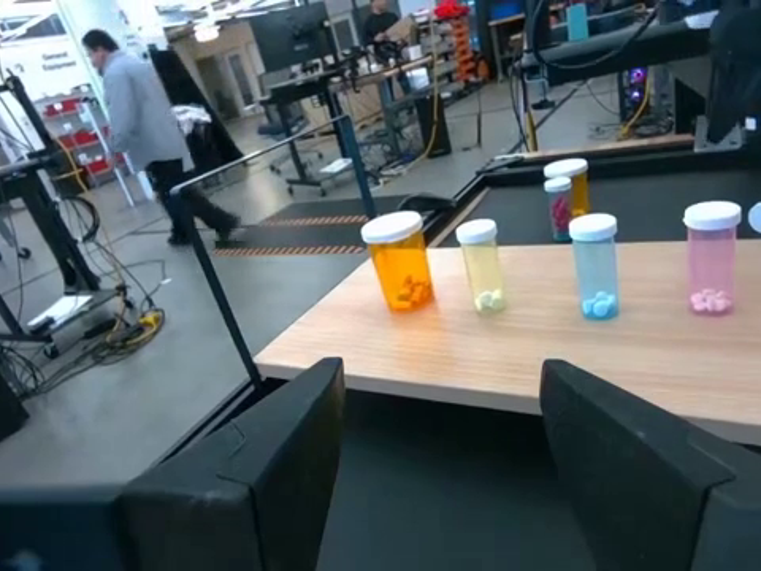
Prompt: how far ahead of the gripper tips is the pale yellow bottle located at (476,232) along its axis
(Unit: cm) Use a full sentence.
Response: Only counting the approach direction, the pale yellow bottle located at (476,232) is forward of the fingertip plane by 24.2 centimetres.

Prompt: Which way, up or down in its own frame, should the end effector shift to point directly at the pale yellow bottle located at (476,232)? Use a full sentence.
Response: In the gripper's own frame, pointing straight at the pale yellow bottle located at (476,232) requires the gripper to move down.

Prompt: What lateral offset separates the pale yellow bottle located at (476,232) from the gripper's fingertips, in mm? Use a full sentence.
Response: The lateral offset of the pale yellow bottle located at (476,232) from the gripper fingertips is 42 millimetres to the right.

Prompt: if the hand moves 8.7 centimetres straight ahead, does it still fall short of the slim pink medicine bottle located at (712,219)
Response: yes

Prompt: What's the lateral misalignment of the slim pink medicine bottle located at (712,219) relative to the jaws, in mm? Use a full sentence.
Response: Compared with the fingertips, the slim pink medicine bottle located at (712,219) sits off to the side by 155 millimetres to the right.

